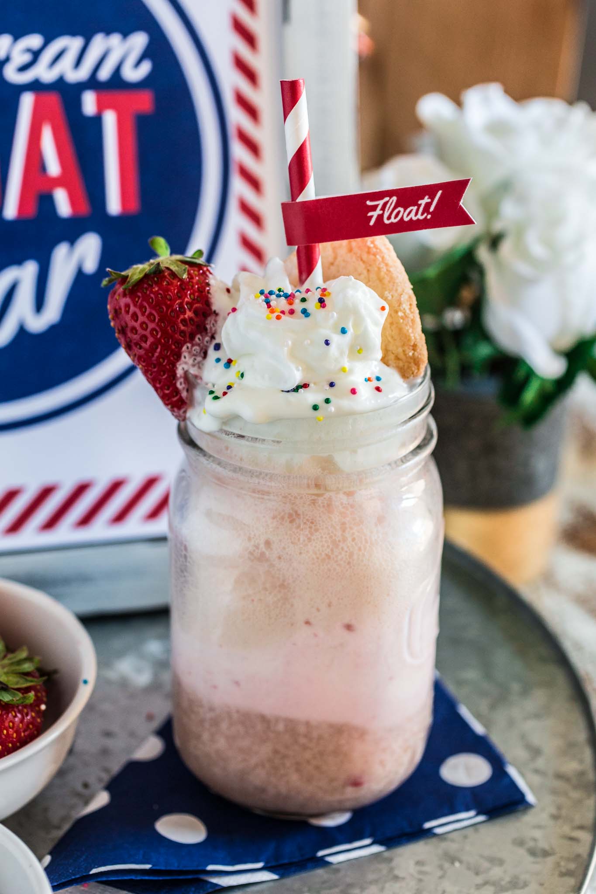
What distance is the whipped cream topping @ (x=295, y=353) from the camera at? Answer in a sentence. The estimated depth of the whipped cream topping @ (x=295, y=353) from the camera is 41.1 cm.
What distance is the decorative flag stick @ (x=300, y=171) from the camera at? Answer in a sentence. The estimated depth of the decorative flag stick @ (x=300, y=171) from the camera is 41.5 cm.
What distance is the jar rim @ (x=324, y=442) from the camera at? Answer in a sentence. The estimated depth of the jar rim @ (x=324, y=442) from the camera is 41.4 cm.
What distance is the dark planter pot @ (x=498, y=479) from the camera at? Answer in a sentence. The estimated depth of the dark planter pot @ (x=498, y=479) from the camera is 61.2 cm.
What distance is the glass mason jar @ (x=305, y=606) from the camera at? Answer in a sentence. The estimated depth of the glass mason jar @ (x=305, y=606) from the camera is 42.5 cm.
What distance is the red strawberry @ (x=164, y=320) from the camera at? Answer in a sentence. The estimated depth of the red strawberry @ (x=164, y=320) from the camera is 41.3 cm.
